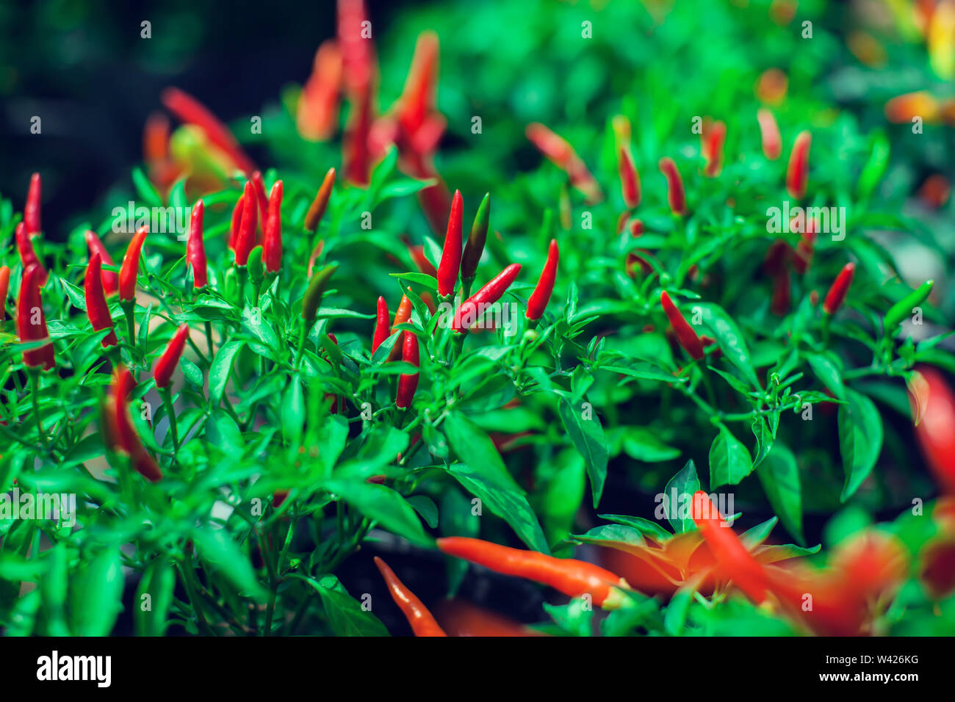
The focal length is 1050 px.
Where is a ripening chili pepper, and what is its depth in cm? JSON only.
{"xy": [543, 569], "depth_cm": 33.1}
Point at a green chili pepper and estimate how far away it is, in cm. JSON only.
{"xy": [316, 292], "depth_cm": 31.4}
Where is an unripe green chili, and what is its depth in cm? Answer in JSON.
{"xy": [476, 240], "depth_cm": 33.8}
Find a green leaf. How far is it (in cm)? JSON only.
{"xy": [859, 439], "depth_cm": 36.4}
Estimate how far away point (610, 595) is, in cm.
32.1
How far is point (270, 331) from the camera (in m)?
0.329
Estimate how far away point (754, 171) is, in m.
0.458
